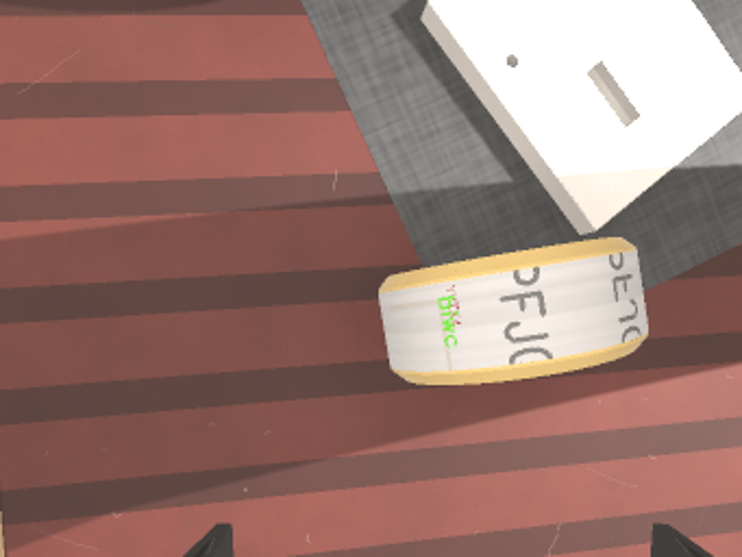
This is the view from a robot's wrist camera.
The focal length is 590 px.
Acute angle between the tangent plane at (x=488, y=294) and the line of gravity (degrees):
65 degrees
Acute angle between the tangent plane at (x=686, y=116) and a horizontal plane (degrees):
0 degrees
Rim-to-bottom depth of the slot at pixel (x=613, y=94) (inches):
0.3 in
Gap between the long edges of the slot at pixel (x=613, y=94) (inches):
0.3 in
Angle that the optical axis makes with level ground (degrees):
83 degrees
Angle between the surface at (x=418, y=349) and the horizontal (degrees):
60 degrees
